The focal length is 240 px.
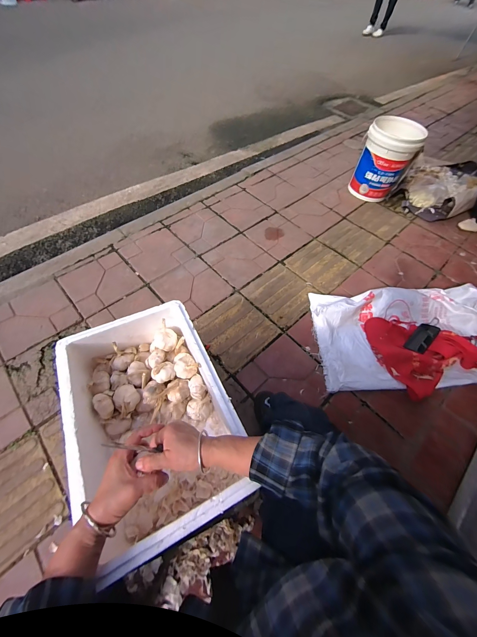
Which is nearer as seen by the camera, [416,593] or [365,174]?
[416,593]

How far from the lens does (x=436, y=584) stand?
0.533 feet

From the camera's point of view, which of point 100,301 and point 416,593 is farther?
point 100,301

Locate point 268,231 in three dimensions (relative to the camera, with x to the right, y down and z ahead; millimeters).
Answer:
(178, -509, 1425)

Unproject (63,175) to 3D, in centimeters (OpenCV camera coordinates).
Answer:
(-123.2, -100.3, 169.8)

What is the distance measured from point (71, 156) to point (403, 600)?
2.535 meters

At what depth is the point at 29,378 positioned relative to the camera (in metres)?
0.932

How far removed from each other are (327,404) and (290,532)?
1.841 feet

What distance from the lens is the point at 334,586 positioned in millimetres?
202

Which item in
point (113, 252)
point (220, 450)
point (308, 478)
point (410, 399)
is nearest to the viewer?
point (308, 478)

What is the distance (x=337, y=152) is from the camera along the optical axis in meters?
1.955

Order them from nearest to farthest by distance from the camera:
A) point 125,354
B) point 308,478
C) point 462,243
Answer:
point 308,478, point 125,354, point 462,243

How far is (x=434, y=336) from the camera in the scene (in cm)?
100.3

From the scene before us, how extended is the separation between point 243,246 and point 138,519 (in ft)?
3.963

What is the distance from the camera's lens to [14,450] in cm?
81.2

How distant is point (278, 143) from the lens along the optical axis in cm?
217.4

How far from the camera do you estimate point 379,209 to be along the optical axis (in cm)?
157.2

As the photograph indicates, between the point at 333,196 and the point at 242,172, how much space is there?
0.666 m

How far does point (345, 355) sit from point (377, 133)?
130.3 centimetres

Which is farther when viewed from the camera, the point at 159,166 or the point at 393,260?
the point at 159,166

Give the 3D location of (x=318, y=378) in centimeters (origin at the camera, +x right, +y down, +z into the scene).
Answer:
(31.8, 23.6, 95.9)

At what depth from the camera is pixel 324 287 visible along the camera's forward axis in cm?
120.9

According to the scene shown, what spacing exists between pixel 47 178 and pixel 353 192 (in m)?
2.092
